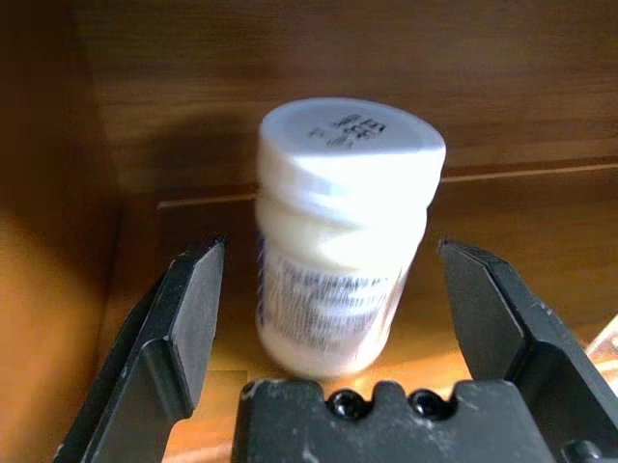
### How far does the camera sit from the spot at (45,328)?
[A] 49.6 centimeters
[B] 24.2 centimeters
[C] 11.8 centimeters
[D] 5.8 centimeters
C

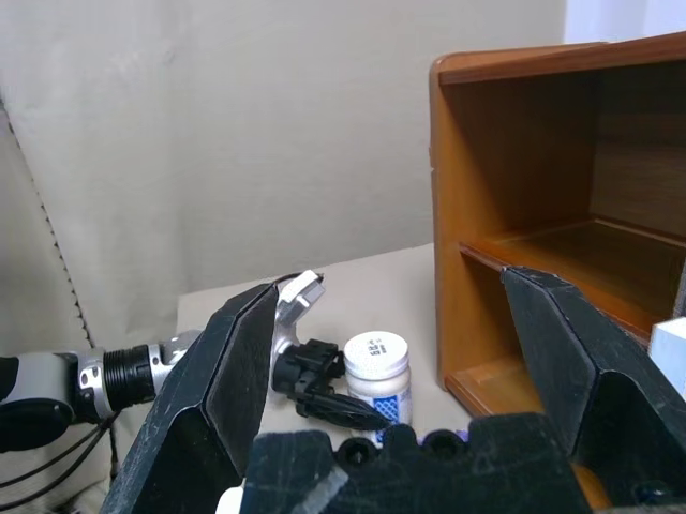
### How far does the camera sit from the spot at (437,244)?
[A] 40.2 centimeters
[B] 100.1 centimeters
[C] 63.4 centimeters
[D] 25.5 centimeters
A

